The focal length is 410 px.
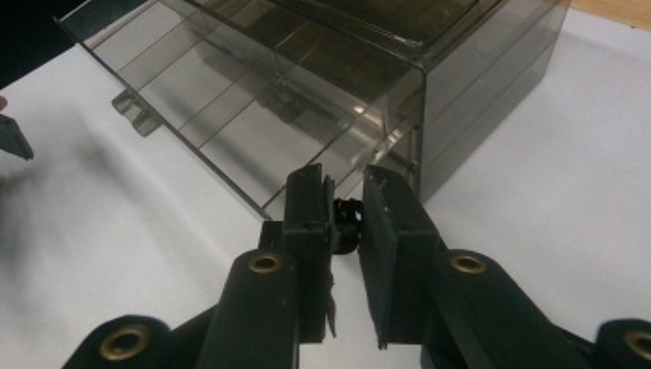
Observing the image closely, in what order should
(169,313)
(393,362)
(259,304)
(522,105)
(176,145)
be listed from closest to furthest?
(259,304) → (393,362) → (169,313) → (522,105) → (176,145)

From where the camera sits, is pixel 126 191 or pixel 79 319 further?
pixel 126 191

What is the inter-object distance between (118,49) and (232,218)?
154mm

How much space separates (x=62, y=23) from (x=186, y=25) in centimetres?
9.2

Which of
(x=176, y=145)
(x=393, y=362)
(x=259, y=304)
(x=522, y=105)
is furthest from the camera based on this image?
(x=176, y=145)

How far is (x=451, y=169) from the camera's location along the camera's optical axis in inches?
9.65

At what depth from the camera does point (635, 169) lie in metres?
0.234

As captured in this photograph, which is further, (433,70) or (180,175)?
(180,175)

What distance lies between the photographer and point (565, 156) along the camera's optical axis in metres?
0.246

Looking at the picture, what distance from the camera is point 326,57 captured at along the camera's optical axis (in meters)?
0.206

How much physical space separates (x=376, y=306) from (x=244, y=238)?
0.174 m

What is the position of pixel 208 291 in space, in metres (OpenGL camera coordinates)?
(-0.068, -0.062, -0.233)

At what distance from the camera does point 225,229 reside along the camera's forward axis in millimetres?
254

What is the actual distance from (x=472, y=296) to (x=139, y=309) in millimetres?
221

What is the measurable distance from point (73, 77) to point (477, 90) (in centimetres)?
36.3

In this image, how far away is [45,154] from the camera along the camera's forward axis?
31.8 cm

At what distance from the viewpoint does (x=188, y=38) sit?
0.242m

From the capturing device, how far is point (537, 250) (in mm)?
218

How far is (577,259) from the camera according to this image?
0.213 m

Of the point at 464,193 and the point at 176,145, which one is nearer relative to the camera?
the point at 464,193

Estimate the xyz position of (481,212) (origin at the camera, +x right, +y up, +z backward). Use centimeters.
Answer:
(8.8, -1.6, -23.4)

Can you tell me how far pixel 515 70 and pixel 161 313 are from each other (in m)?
0.241

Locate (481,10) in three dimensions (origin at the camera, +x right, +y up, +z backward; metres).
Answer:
(0.064, 0.072, -0.169)
